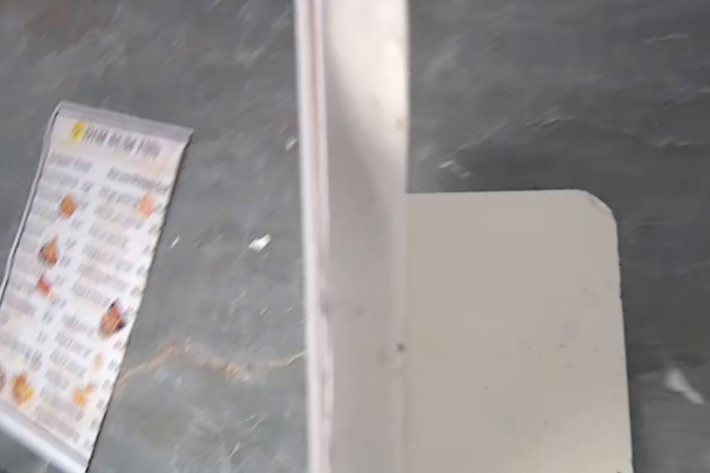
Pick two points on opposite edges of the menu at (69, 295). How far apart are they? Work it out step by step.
Real size ≈ 21.1 cm
Opposite edges: (24, 442), (124, 116)
Apparent size = sqrt((124 - 24)^2 + (442 - 116)^2) = 341 px
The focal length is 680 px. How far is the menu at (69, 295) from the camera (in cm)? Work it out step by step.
Distance from the camera = focal length * real size / apparent size = 680 * 21.1 / 341 = 42.1 cm
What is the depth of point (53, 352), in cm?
44.4
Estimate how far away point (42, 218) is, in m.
0.471
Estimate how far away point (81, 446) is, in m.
0.417
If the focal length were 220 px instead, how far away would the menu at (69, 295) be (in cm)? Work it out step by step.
Distance from the camera = focal length * real size / apparent size = 220 * 21.1 / 341 = 13.6 cm
